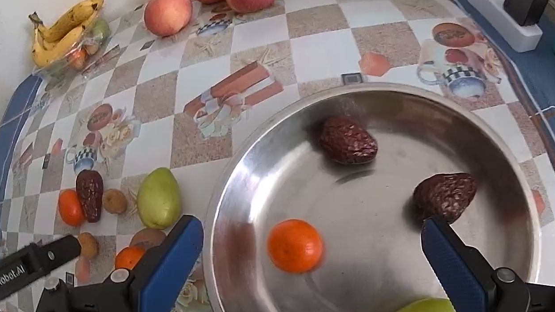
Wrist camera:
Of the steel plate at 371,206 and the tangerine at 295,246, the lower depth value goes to the tangerine.
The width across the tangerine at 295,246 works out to 0.038 m.
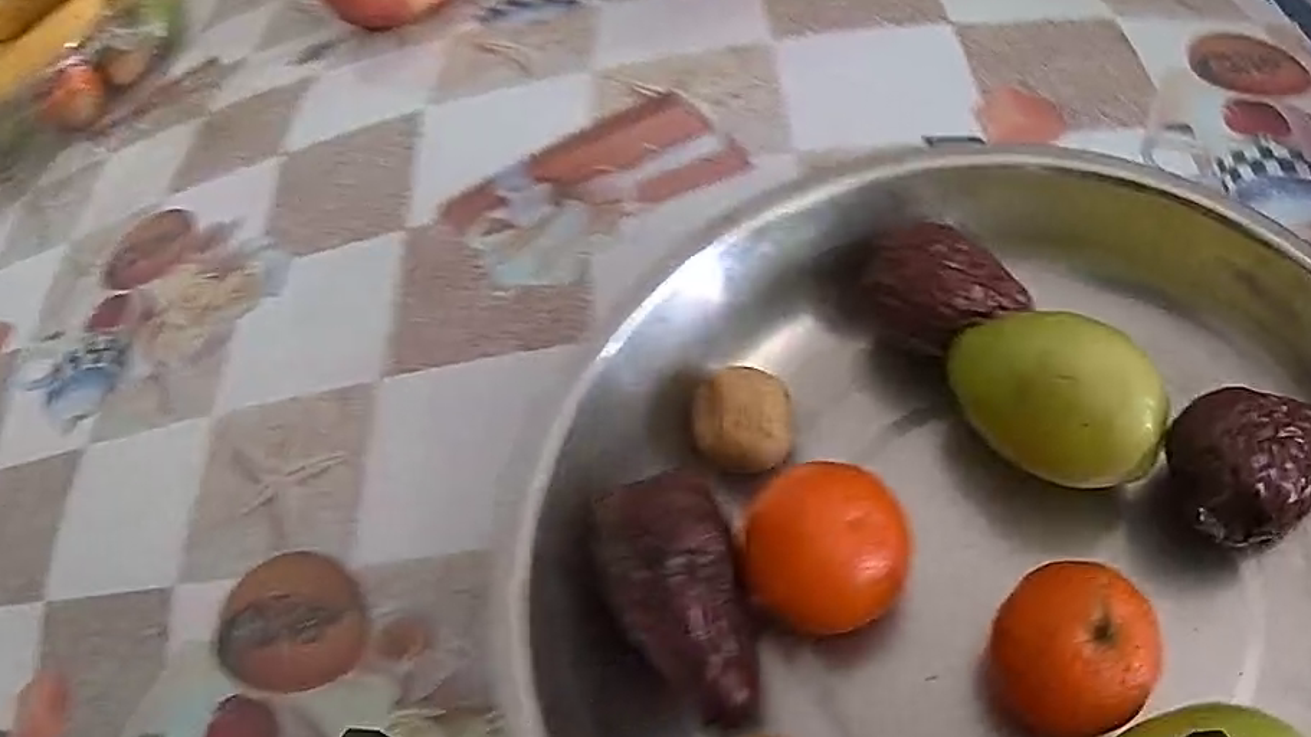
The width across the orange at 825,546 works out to 0.036 m.
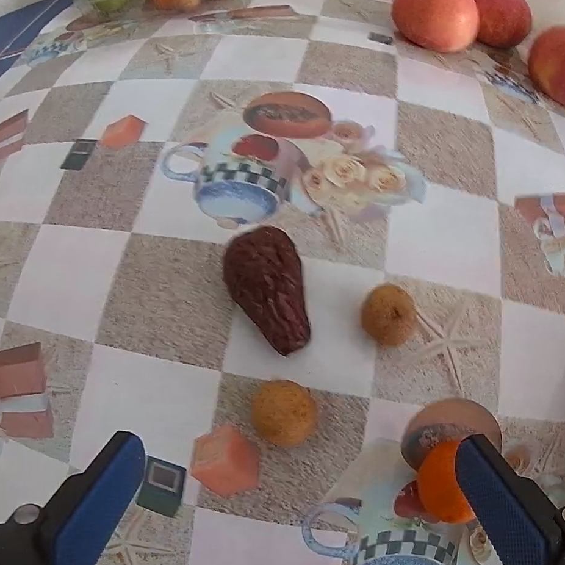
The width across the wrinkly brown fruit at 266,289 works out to 0.029 m.
